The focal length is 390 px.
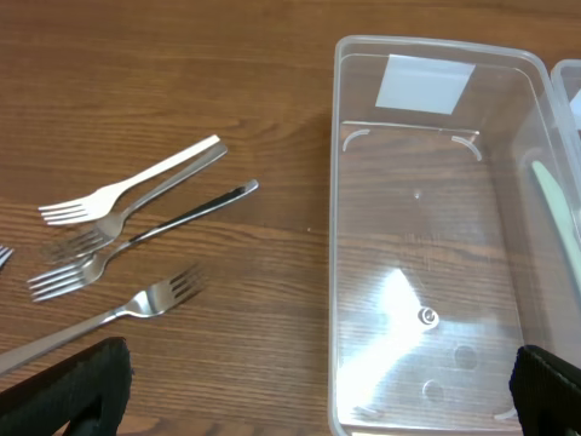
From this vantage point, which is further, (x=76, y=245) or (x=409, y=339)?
(x=76, y=245)

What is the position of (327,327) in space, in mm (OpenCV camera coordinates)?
(30, 89, 317)

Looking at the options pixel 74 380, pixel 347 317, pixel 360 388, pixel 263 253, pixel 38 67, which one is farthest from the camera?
pixel 38 67

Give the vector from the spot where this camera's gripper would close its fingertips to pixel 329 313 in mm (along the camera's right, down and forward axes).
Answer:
(26, 44, 225)

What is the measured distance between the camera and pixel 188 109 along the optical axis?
42.2 centimetres

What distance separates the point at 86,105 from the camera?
423 mm

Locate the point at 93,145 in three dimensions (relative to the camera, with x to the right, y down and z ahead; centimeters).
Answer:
(-19.1, -7.0, 39.9)

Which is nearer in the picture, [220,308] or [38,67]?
[220,308]

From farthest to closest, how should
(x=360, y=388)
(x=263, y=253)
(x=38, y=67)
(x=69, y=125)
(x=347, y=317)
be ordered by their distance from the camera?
(x=38, y=67), (x=69, y=125), (x=263, y=253), (x=347, y=317), (x=360, y=388)

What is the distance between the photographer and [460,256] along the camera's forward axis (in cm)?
34.5

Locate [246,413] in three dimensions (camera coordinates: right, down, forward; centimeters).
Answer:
(-3.2, 14.2, 28.8)

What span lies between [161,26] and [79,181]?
8.91 inches

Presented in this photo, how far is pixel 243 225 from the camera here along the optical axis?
35.9cm

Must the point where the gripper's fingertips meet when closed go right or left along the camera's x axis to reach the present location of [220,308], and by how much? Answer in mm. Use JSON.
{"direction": "left", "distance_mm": 63}

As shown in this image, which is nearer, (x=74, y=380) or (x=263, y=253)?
(x=74, y=380)

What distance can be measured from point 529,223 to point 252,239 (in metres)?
0.255

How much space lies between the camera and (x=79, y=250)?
0.345m

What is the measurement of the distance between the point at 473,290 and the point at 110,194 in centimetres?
33.5

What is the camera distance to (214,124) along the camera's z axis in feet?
1.355

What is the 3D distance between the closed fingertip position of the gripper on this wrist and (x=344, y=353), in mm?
227

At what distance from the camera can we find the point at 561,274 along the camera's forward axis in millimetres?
292

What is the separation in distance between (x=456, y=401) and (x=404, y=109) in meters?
0.273

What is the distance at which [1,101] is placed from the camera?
1.395ft

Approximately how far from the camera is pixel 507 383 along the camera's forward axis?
295 mm

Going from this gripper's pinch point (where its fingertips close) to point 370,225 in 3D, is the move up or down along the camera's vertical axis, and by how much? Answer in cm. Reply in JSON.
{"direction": "up", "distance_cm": 2.7}

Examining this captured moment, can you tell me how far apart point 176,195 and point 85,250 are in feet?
0.286

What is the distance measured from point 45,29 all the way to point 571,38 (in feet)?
2.160
